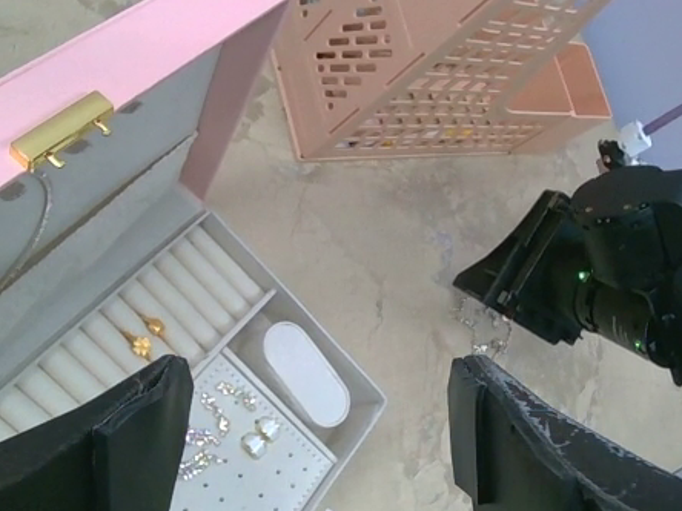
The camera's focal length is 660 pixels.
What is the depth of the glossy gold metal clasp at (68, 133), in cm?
18.9
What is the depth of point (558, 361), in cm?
64.6
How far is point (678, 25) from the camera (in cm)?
80.0
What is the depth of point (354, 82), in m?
0.481
